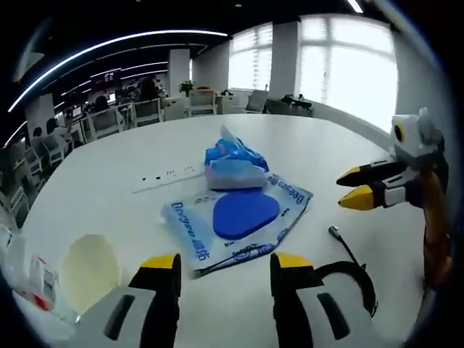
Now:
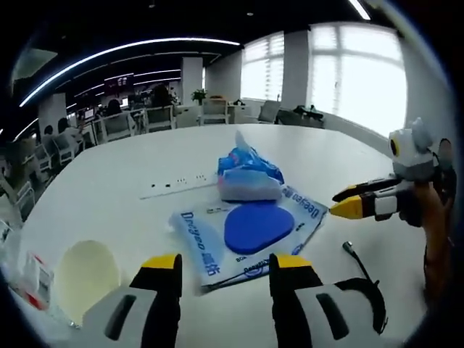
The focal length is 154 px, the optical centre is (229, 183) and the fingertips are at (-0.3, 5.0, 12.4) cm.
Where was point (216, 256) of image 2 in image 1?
[206, 242]
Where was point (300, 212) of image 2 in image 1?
[285, 198]
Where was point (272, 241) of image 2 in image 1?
[259, 227]
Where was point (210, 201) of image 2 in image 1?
[198, 191]
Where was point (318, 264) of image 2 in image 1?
[304, 248]
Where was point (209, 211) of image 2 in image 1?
[197, 200]
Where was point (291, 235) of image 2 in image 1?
[277, 220]
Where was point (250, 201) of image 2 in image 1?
[237, 189]
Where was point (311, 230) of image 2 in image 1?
[296, 215]
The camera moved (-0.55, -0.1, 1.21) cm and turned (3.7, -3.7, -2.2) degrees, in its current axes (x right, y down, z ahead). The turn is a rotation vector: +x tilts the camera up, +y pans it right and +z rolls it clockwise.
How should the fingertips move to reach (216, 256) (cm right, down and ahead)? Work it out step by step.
Same point in image 1: (206, 242)
Lens distortion: small
Corrected for the turn = (206, 242) rotated by (-3.7, 3.7, 2.2) degrees = (213, 252)
Parallax in y = 252 − 256 = -4 px, too small to triangulate
Estimated depth ≈ 16.6 cm
Right of the camera ≈ -1.5 cm
Down from the camera ≈ 8.5 cm
Offset = (right, down, depth) − fingertips = (-1.5, 8.5, 16.6) − (-0.3, 5.0, 12.4) = (-1.2, 3.5, 4.2) cm
Between the fingers? no
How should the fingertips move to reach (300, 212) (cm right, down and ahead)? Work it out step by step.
Same point in image 1: (285, 198)
Lens distortion: small
Corrected for the turn = (285, 198) rotated by (-3.7, 3.7, 2.2) degrees = (296, 211)
Parallax in x = 296 − 300 = -4 px, too small to triangulate
Estimated depth ≈ 23.9 cm
Right of the camera ≈ 12.1 cm
Down from the camera ≈ 4.8 cm
Offset = (right, down, depth) − fingertips = (12.1, 4.8, 23.9) − (-0.3, 5.0, 12.4) = (12.4, -0.2, 11.5) cm
Between the fingers? no
